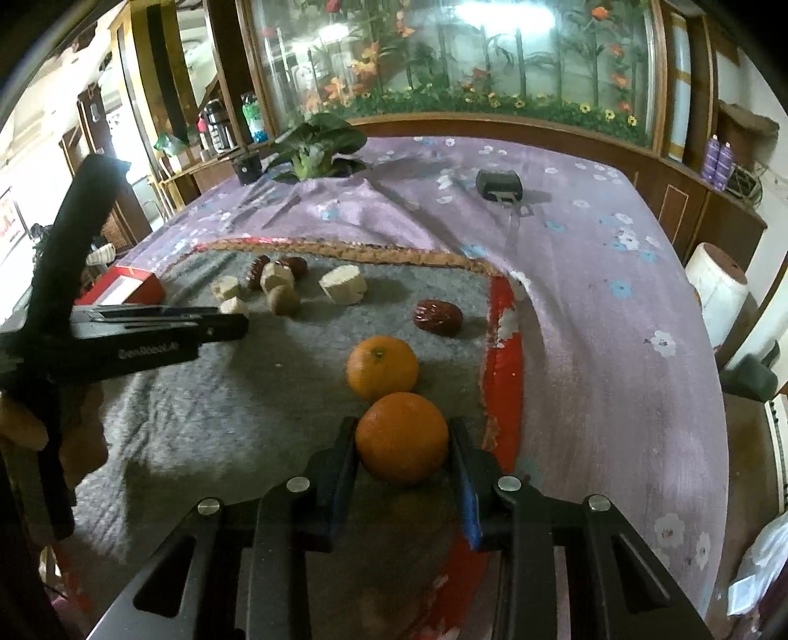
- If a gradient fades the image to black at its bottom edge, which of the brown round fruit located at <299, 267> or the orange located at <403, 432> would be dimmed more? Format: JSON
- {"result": "the orange"}
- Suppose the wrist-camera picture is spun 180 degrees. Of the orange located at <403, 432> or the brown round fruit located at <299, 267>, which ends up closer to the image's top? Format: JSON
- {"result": "the orange"}
